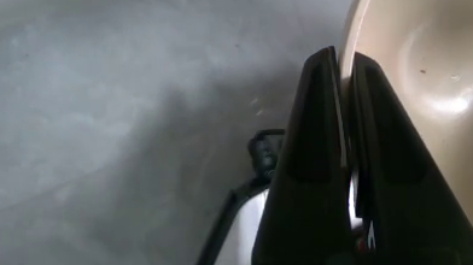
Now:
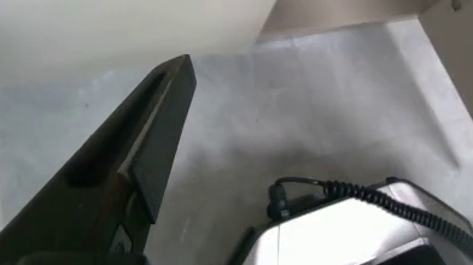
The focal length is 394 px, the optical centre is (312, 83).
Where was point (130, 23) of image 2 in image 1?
out of view
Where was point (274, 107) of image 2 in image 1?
[256, 28]
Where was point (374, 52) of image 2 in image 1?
out of view
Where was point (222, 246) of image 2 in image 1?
[219, 189]
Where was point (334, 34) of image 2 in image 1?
out of view
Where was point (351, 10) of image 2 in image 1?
out of view
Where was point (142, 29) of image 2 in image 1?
out of view
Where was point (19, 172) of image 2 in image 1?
out of view
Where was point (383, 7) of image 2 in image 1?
out of view
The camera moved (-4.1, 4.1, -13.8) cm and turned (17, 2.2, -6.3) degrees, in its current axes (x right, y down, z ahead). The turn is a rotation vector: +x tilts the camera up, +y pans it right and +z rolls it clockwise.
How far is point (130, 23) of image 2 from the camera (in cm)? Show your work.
In image 1: out of view, so can't triangulate
Estimated depth ≈ 46.9 cm
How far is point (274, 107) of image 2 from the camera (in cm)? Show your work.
In image 1: (256, 28)
Lens distortion: small
Without the rotation = (256, 28) rotated by (-17, -2.2, 6.3) degrees = (240, 139)
Parallax in x = 240 - 274 = -34 px
Pixels from centre = 240 - 312 = -72 px
Depth = (focal length × move right - pixels from centre × move ahead) / parallax = (394 × (-4.1) - (-72) × (-13.8)) / (-34) = (-1615.4 - 993.6) / (-34) = -2609 / (-34) = 76.7 cm
